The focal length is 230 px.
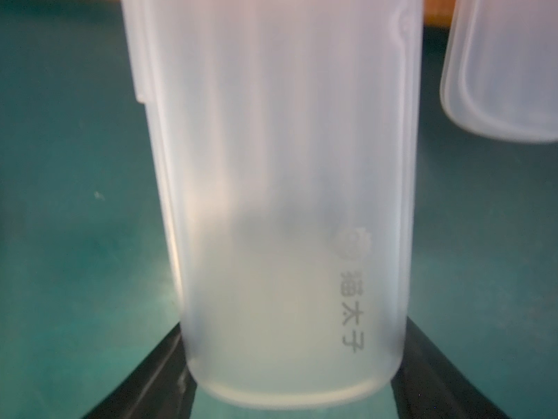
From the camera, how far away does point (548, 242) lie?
0.141 m

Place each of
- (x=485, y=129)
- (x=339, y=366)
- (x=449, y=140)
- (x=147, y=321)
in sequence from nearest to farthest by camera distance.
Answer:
(x=339, y=366), (x=485, y=129), (x=449, y=140), (x=147, y=321)

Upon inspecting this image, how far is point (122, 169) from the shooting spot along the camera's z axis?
0.152 metres

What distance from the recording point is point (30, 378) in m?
0.178

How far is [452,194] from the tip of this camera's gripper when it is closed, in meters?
0.124

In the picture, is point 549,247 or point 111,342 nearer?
point 549,247

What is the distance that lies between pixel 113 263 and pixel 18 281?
0.238ft

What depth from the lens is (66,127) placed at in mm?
151

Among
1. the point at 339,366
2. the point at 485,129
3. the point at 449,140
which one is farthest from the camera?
the point at 449,140

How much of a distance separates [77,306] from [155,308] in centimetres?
5.6

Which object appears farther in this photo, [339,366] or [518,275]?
[518,275]

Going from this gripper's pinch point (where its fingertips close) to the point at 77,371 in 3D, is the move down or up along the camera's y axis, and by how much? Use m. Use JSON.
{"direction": "down", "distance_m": 0.060}

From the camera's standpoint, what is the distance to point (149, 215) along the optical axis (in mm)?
155

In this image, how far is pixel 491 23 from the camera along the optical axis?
100 mm

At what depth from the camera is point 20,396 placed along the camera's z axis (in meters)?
0.180

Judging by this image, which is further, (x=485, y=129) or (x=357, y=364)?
(x=485, y=129)

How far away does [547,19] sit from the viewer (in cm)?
9.8

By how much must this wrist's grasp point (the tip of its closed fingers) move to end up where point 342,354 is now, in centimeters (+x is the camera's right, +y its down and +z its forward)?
(1.1, -1.2, -3.0)

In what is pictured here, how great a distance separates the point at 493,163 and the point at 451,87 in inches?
2.46

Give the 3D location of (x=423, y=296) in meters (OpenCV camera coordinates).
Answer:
(0.093, 0.052, 0.151)

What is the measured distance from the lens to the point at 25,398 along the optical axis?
0.180 metres

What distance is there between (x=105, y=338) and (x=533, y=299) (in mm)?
285

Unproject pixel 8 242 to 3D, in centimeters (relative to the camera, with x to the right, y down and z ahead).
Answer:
(-18.6, 2.1, 16.4)

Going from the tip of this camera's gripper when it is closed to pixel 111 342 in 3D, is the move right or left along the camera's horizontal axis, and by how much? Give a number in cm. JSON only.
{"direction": "left", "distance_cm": 12.4}

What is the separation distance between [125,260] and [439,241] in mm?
205

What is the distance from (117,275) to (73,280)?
0.033 m

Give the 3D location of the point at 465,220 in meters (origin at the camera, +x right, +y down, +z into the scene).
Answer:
(0.115, 0.006, 0.143)
